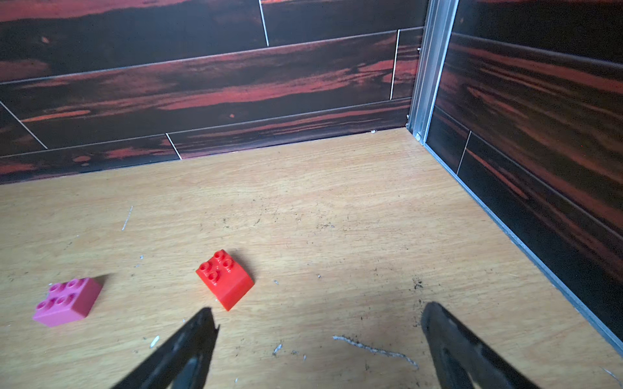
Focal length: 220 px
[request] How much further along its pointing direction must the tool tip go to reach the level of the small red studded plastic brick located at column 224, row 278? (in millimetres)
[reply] approximately 90 millimetres
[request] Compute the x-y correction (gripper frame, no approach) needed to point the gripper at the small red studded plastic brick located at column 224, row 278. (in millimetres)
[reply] 87 millimetres to the left and 75 millimetres down
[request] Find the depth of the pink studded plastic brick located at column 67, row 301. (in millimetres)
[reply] approximately 206 millimetres
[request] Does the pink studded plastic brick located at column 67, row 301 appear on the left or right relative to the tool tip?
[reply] left
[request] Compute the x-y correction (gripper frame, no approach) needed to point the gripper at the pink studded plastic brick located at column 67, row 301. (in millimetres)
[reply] 234 millimetres to the left and 90 millimetres down
